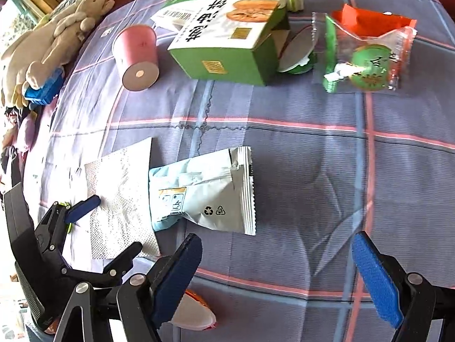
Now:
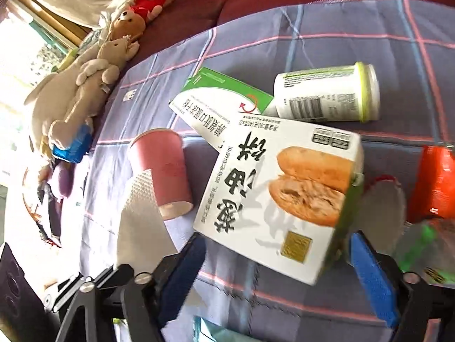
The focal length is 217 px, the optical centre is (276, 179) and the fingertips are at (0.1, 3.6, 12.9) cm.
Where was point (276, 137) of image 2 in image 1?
out of view
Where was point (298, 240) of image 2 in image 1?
[243, 30]
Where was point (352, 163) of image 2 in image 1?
[278, 1]
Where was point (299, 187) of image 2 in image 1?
[245, 11]
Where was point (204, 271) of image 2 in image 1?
[162, 117]
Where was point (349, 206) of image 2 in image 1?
[275, 16]
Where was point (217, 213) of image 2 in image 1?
[188, 34]
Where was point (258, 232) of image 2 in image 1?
[216, 33]
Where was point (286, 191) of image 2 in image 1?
[237, 14]
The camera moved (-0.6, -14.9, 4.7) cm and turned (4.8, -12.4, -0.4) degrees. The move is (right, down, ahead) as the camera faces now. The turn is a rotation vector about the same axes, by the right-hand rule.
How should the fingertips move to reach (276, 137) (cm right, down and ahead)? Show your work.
Match in image 1: out of view, so can't triangulate
Depth by eye ≈ 14.0 cm
Right of the camera = (x - centre x) × depth / focal length = (276 - 276) × 14.0 / 217 = 0.0 cm
Down from the camera = (y - centre y) × depth / focal length = (137 - 179) × 14.0 / 217 = -2.7 cm
Offset = (right, down, depth) - fingertips = (0.0, -2.7, 14.0) - (0.1, 3.6, 12.9) = (-0.1, -6.3, 1.1) cm
Would closing now pinch that exact spot? no
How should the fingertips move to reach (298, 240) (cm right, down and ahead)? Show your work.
Match in image 1: (243, 30)
Lens distortion: too large to triangulate
Depth by eye ≈ 11.9 cm
Right of the camera ≈ 1.2 cm
Down from the camera ≈ 3.5 cm
Offset = (right, down, depth) - fingertips = (1.2, 3.5, 11.9) - (0.1, 3.6, 12.9) = (1.1, -0.1, -1.0) cm
Would closing now pinch that exact spot? yes
